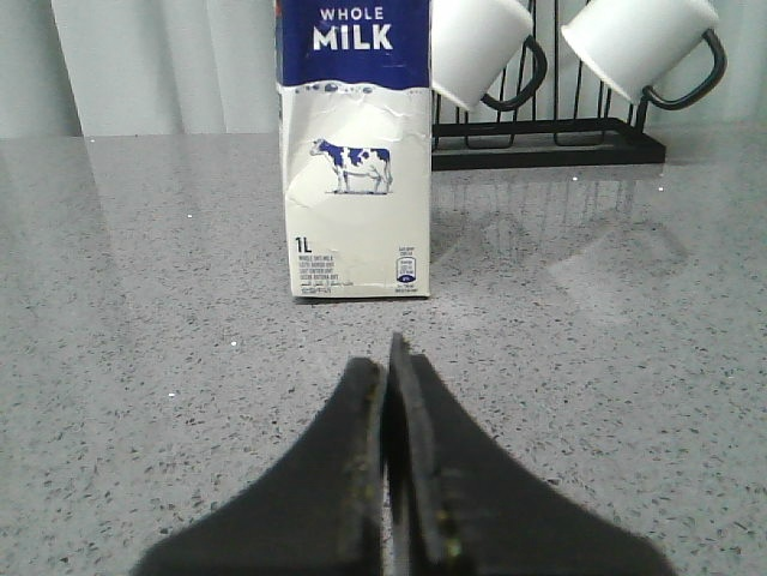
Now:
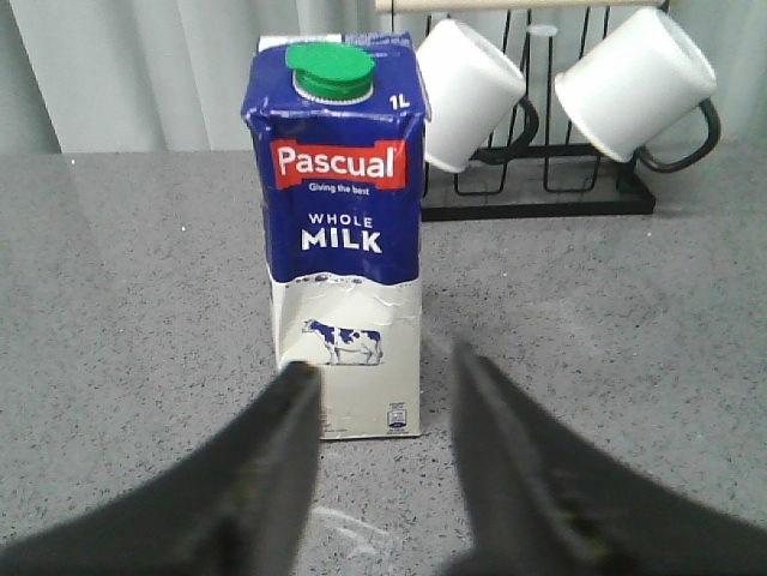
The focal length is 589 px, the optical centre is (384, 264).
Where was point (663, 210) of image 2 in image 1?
[674, 160]
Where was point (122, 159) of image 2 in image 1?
[141, 139]
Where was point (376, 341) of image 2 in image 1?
[386, 162]
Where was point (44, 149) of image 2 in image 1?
[67, 133]
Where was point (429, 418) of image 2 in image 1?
[439, 287]
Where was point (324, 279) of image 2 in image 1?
[334, 88]
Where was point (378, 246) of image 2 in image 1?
[388, 41]
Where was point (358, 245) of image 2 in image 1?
[369, 44]
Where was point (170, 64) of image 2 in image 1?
[193, 46]
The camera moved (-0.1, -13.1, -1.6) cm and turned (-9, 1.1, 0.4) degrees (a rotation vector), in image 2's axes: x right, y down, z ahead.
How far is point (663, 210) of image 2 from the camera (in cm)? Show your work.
In image 1: (674, 160)
Lens distortion: small
Without the rotation = (674, 160) rotated by (9, -1.1, -0.4) degrees = (671, 60)
Disparity in y = 60 − 210 = -150 px
Pixels from centre = 60 − 264 = -204 px
Depth = (focal length × move down − pixels from centre × move ahead) ÷ disparity = (589 × (-13.1) − (-204) × (-1.6)) ÷ (-150) = (-7715.9 − 326.4) ÷ (-150) = -8042.3 ÷ (-150) = 53.6 cm
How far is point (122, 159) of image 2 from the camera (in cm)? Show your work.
In image 1: (141, 139)
Lens distortion: small
Without the rotation = (141, 139) rotated by (9, -1.1, -0.4) degrees = (114, 38)
Disparity in y = 38 − 159 = -121 px
Pixels from centre = 38 − 264 = -226 px
Depth = (focal length × move down − pixels from centre × move ahead) ÷ disparity = (589 × (-13.1) − (-226) × (-1.6)) ÷ (-121) = (-7715.9 − 361.6) ÷ (-121) = -8077.5 ÷ (-121) = 66.8 cm
